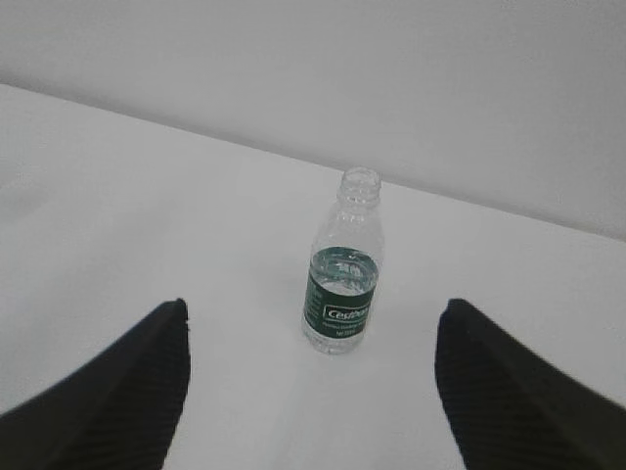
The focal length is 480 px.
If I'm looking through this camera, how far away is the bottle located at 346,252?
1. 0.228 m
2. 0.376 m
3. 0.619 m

2. 0.376 m

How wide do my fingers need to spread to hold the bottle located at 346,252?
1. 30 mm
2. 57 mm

2. 57 mm

